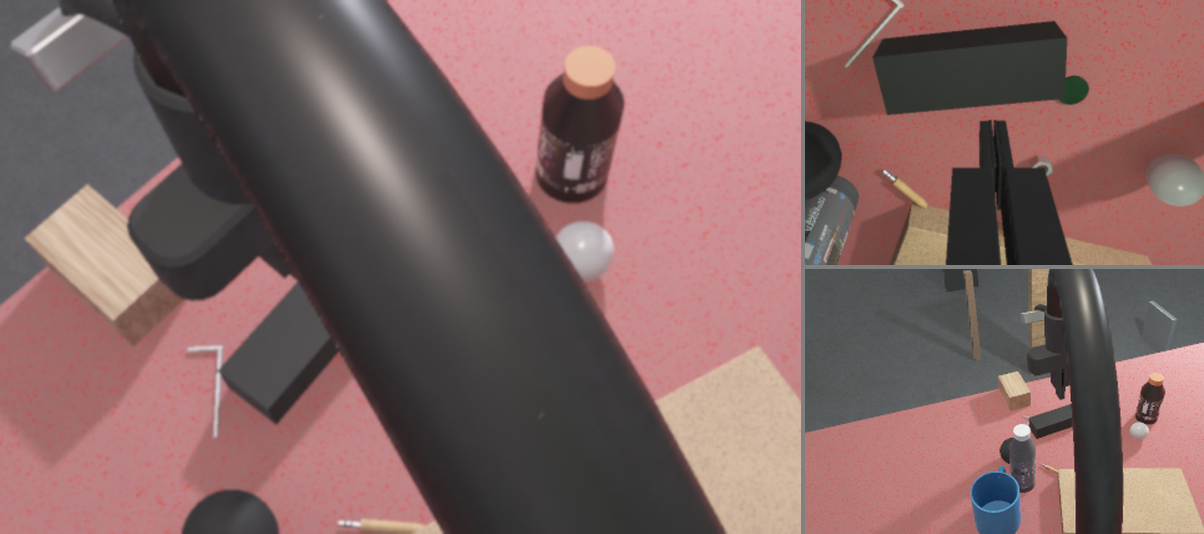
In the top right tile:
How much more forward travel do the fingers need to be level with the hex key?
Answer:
8.4 centimeters.
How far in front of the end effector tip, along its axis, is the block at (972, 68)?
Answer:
5.8 centimeters.
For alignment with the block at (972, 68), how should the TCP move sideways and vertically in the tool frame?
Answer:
0.9 centimeters to the left and 1.2 centimeters up.
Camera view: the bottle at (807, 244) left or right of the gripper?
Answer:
Left.
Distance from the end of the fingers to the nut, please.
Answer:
12.8 centimeters.
